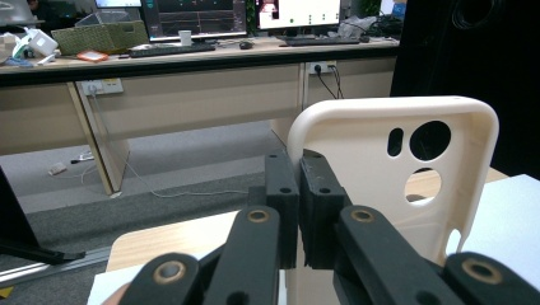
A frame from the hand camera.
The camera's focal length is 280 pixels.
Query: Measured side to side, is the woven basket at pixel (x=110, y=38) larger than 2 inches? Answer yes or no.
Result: yes
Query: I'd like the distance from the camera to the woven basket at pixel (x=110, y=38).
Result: Roughly 134.8 centimeters.
